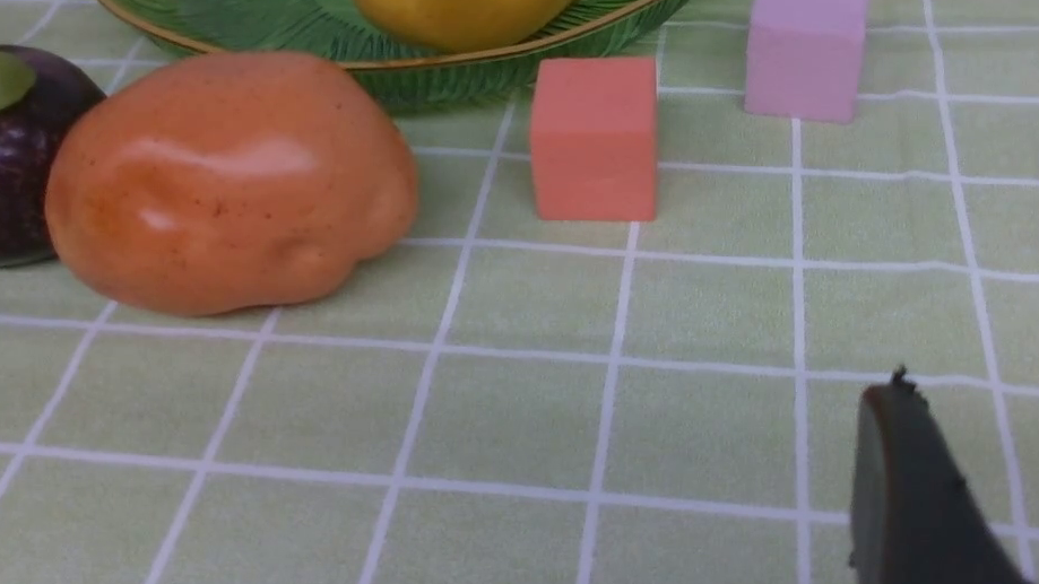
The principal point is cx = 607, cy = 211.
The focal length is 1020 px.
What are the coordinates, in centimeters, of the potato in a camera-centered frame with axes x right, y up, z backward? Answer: (-9.3, 0.8, -25.4)
